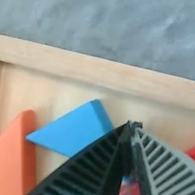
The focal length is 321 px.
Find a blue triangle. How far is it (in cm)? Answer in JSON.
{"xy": [72, 129], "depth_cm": 14.7}
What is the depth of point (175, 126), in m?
0.14
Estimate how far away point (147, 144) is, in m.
0.11
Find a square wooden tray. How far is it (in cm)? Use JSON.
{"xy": [126, 75], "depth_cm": 14.0}
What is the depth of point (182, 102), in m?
0.13
